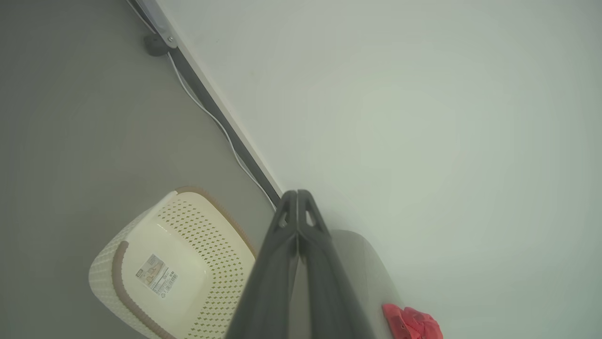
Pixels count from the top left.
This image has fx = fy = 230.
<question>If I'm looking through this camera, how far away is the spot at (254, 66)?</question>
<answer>697 mm</answer>
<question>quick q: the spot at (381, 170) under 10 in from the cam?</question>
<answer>no</answer>
